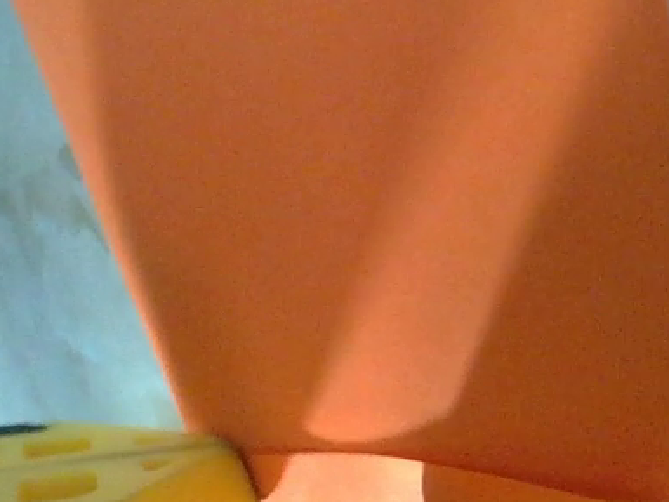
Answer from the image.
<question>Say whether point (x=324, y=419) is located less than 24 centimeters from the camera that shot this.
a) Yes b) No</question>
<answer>a</answer>
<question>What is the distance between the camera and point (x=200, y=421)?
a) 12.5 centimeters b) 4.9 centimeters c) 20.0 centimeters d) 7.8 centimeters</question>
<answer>a</answer>
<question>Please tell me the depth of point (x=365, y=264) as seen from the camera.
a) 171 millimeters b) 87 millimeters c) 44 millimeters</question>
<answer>b</answer>
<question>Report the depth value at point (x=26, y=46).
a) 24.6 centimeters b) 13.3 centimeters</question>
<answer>b</answer>
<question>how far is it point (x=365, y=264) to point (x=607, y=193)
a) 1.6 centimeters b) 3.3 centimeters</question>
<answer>b</answer>
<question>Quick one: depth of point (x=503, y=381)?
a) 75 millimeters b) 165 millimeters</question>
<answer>a</answer>
